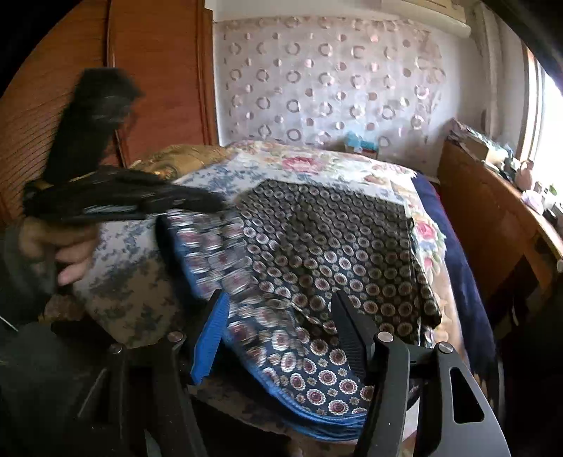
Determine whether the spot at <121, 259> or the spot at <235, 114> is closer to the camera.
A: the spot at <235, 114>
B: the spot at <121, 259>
B
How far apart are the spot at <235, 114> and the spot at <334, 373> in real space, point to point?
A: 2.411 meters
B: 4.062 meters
A
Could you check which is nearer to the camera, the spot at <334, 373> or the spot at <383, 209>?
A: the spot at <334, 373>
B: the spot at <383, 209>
A
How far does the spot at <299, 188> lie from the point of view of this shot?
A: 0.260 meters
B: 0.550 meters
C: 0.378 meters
C
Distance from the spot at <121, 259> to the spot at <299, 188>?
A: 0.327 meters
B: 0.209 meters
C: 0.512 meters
A
